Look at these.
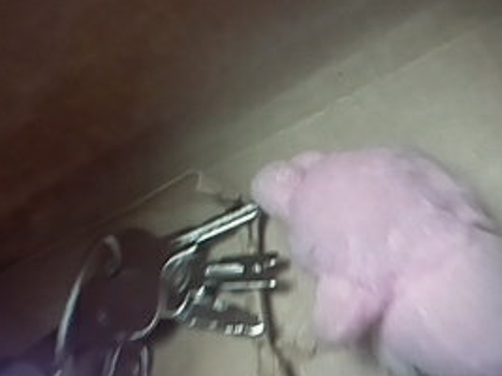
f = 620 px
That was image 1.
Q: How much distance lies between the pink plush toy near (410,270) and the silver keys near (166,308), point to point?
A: As the crow flies, the pink plush toy near (410,270) to the silver keys near (166,308) is 2.9 inches.
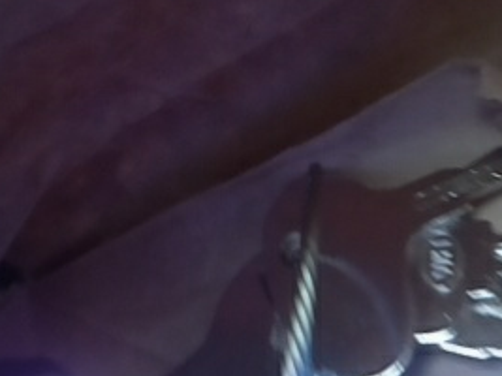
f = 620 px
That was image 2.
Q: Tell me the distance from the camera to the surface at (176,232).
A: Seen from the camera, the surface at (176,232) lies at a depth of 4.3 inches.
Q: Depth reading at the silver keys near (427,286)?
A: In camera coordinates, the silver keys near (427,286) have a depth of 3.4 inches.
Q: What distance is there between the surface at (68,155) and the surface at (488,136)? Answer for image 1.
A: The 3D distance between the surface at (68,155) and the surface at (488,136) comes to 4.8 inches.
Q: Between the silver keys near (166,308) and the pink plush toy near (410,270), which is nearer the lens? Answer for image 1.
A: Comparing the pink plush toy near (410,270) with the silver keys near (166,308), the nearer to the camera is the pink plush toy.
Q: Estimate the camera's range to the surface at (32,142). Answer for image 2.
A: The surface at (32,142) appears at a camera distance of 3.8 inches.
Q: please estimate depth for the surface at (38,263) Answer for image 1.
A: The surface at (38,263) has a depth from the camera of 7.7 inches.
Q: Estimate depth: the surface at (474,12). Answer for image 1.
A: The surface at (474,12) lies at roughly 6.9 inches from the camera.
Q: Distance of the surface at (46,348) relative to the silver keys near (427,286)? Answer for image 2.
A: The direct distance between the silver keys near (427,286) and the surface at (46,348) works out to 2.6 inches.
